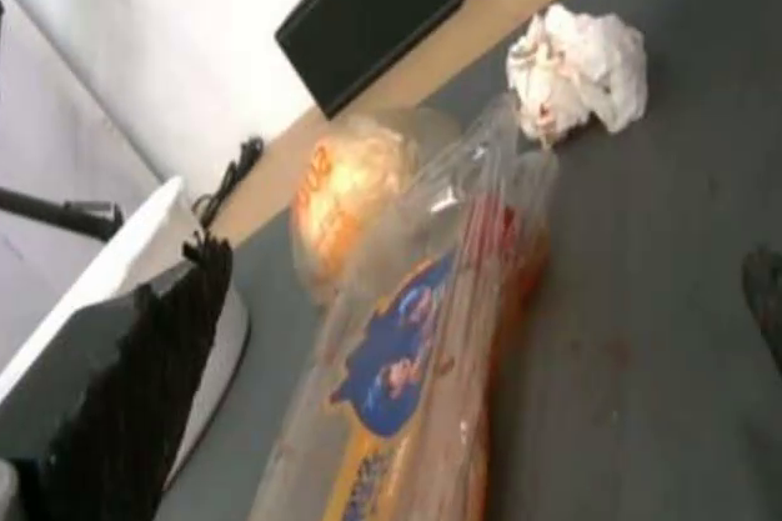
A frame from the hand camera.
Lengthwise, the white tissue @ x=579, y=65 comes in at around 0.065 metres.
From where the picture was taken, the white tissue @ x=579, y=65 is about 0.274 metres away.
